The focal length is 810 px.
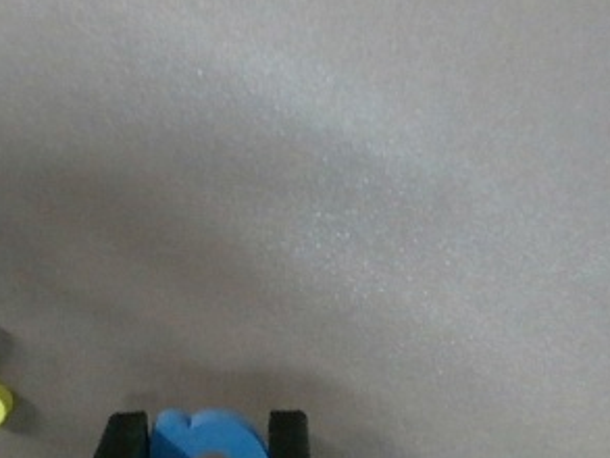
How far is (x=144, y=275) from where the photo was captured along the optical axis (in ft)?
0.572

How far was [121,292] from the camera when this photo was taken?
0.571ft

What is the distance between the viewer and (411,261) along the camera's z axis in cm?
18.1

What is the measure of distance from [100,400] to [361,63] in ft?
0.304

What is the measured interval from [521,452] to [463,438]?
14 mm

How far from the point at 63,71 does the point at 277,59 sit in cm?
4.6

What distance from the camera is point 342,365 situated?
0.596ft

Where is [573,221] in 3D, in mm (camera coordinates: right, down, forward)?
(60, -2, 185)

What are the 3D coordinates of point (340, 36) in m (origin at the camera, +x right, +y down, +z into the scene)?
(0.008, -0.042, 0.175)

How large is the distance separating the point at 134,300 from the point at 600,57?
0.117 meters

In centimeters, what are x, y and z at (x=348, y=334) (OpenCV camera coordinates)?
(0.9, 2.3, 18.1)

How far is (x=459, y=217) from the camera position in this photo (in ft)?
0.597

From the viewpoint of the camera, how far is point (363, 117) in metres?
0.177

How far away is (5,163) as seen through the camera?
16.9cm

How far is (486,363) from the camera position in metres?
0.186

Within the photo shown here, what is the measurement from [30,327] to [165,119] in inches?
2.10

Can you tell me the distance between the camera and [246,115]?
0.571 ft

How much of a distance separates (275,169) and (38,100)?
0.053 m
